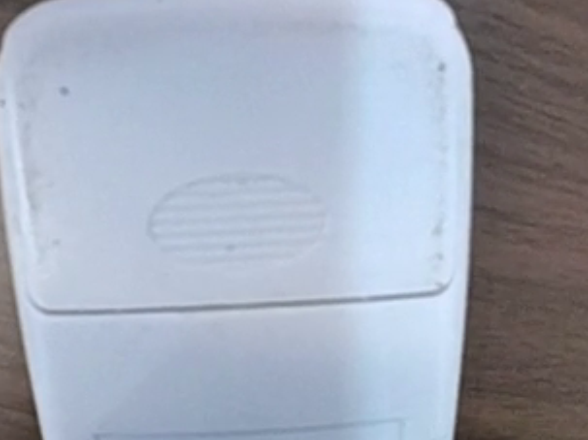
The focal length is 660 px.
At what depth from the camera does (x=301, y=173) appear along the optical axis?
0.066 meters

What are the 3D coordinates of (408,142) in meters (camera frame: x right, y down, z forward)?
(0.012, -0.008, 0.067)

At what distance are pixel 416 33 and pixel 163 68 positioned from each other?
2.6 centimetres

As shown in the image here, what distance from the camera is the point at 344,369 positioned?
0.073 metres

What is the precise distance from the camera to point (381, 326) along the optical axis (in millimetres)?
72

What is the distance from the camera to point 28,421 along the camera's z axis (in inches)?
3.71

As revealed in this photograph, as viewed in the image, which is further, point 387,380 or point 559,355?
point 559,355

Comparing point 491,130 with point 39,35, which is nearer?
point 39,35

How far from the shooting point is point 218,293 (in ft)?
0.227

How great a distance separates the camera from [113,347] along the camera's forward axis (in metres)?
0.070

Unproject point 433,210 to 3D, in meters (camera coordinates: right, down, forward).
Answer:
(0.015, -0.001, 0.069)

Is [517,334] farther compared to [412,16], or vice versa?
[517,334]

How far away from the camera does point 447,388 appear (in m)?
0.077

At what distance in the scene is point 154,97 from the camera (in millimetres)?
63

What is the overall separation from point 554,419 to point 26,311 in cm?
8.5

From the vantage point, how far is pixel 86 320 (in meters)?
0.069

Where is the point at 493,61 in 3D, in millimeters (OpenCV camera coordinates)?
(28, -21, 85)

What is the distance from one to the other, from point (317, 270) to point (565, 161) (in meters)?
0.045

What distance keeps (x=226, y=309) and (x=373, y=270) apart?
0.64 inches
